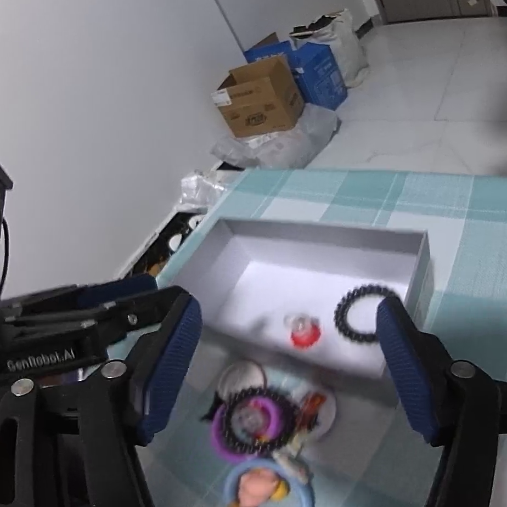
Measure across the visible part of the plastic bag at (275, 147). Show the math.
True size ≈ 42.7 cm
Endpoints: (233, 165), (338, 122)
Size in the image = √((338 − 233)² + (165 − 122)²) = 113 px
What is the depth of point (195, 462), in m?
0.190
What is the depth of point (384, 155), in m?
1.073
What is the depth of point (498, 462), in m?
0.123
